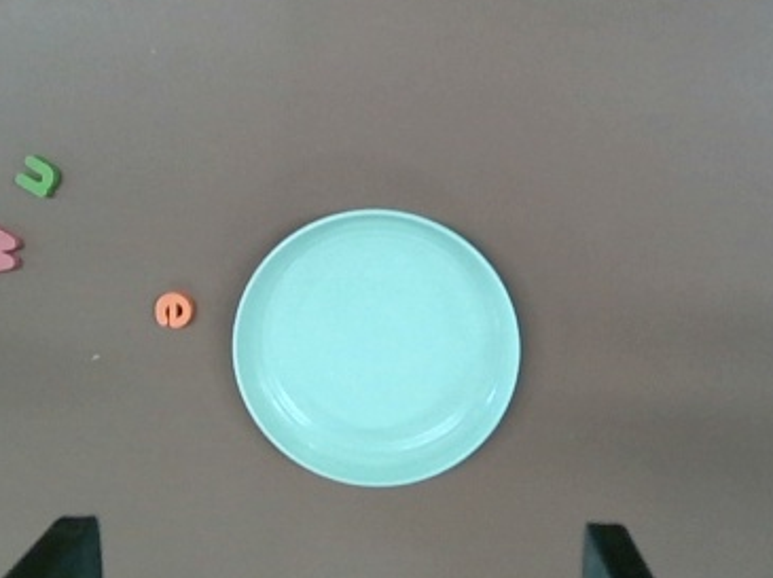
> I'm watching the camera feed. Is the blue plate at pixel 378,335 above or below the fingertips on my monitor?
Above.
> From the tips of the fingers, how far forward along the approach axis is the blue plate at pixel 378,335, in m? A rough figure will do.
0.42 meters.
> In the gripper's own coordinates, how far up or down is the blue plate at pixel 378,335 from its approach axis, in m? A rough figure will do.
Down: 0.06 meters.
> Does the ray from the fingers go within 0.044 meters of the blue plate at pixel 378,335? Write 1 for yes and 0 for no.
0
